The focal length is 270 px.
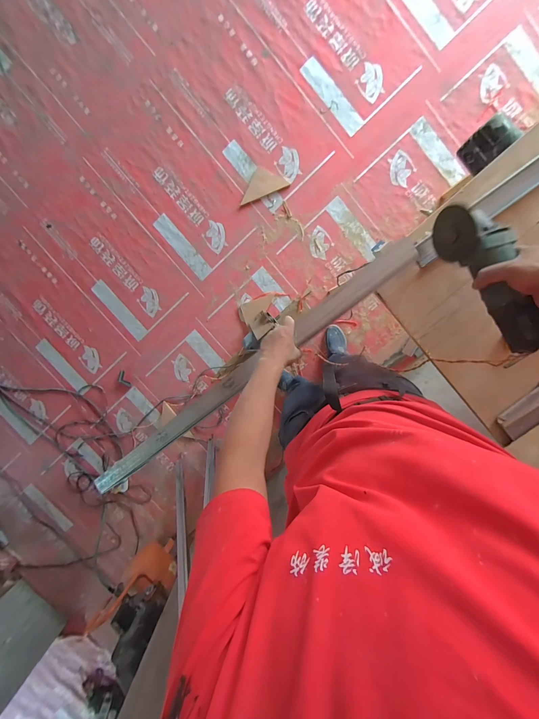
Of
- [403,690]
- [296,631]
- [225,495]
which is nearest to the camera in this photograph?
[403,690]

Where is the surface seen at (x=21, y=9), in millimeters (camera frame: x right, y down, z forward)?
(-1148, -1622, 1229)

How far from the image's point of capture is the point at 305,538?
25.0cm

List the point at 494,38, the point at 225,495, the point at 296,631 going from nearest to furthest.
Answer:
the point at 296,631 < the point at 225,495 < the point at 494,38

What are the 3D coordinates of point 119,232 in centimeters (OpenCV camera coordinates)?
(-82.6, -69.8, 146.2)

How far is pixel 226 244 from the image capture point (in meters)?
1.454

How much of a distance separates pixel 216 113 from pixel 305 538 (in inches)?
70.93

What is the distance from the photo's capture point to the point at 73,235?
145.1 cm

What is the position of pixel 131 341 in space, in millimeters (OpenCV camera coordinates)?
(-832, -107, 1602)

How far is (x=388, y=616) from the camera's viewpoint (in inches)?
6.83

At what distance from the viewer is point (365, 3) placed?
49.35 inches

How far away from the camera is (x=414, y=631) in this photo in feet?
0.526

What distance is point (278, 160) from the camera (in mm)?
1368

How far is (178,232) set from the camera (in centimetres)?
145.5

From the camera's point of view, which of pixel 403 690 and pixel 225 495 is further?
pixel 225 495

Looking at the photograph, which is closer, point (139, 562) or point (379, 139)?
point (379, 139)

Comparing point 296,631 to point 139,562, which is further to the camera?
point 139,562

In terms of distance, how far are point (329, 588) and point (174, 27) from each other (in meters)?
2.129

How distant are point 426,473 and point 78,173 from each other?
193.6cm

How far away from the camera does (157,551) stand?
1560mm

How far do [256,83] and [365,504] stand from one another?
184.0 cm

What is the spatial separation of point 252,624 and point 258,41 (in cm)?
205.1

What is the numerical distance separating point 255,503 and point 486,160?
902mm
